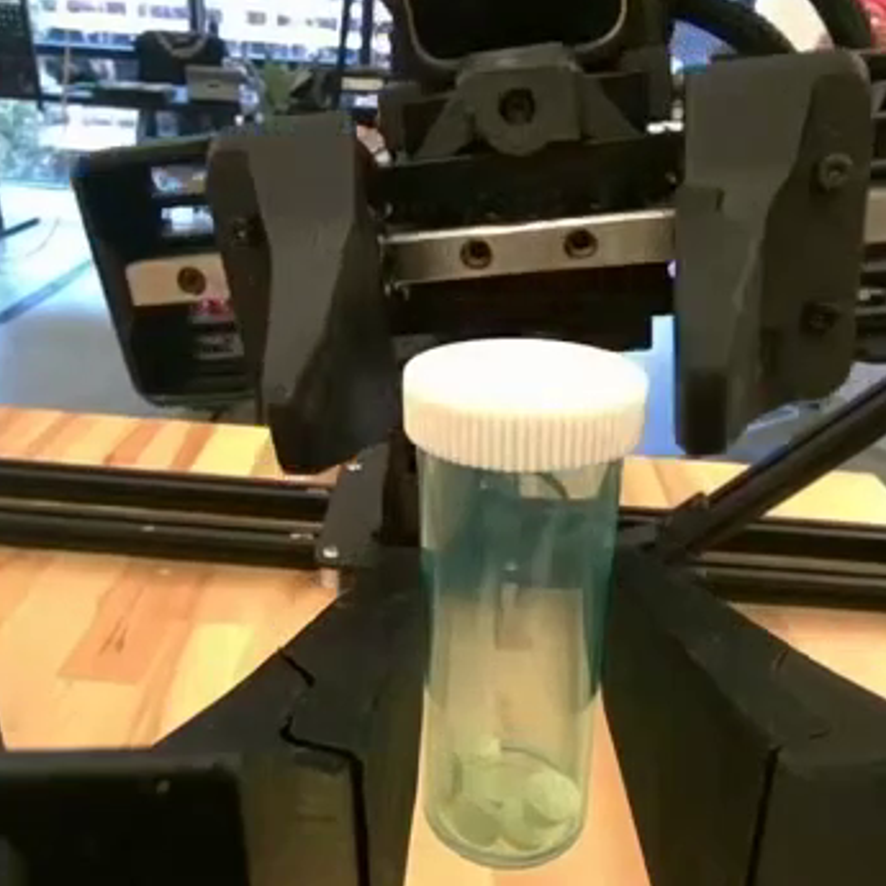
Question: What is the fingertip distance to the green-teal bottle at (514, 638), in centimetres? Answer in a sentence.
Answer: The green-teal bottle at (514, 638) is located 1.8 cm from the end effector's fingertips.

